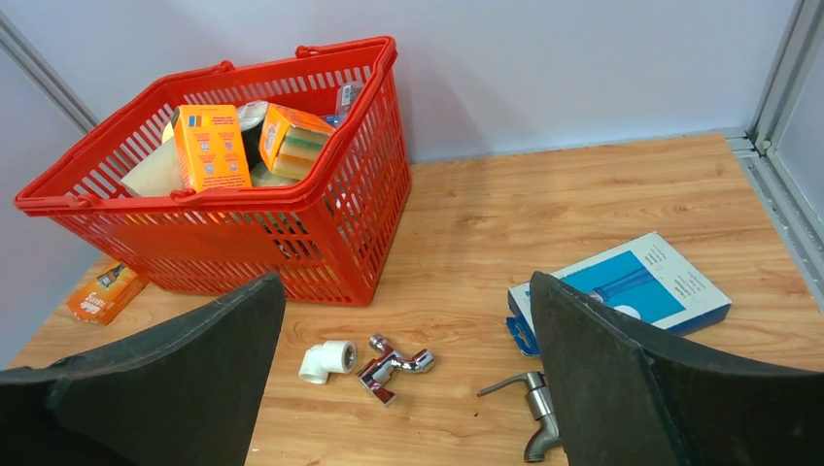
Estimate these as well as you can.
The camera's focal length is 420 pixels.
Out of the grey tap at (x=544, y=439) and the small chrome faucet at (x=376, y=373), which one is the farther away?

small chrome faucet

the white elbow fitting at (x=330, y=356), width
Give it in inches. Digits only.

2.4

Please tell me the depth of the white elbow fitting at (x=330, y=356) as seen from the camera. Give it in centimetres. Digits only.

48.2

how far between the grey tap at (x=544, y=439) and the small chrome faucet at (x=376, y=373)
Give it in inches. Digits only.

7.3

